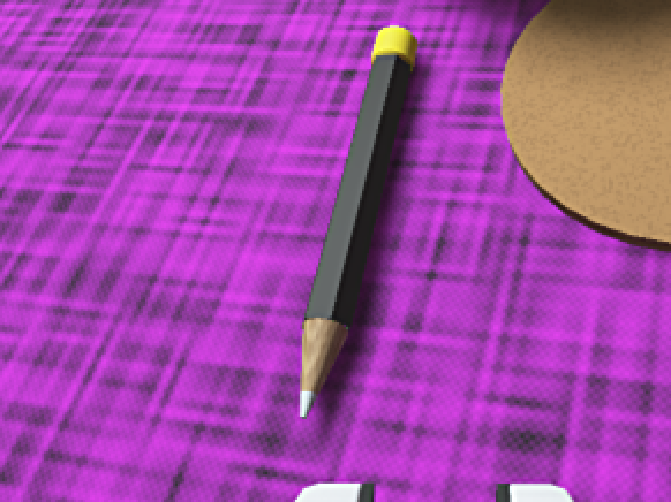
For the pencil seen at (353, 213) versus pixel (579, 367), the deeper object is the pencil seen at (353, 213).
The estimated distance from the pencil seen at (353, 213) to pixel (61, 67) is 12.6 centimetres.
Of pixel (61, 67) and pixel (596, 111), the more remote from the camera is pixel (61, 67).
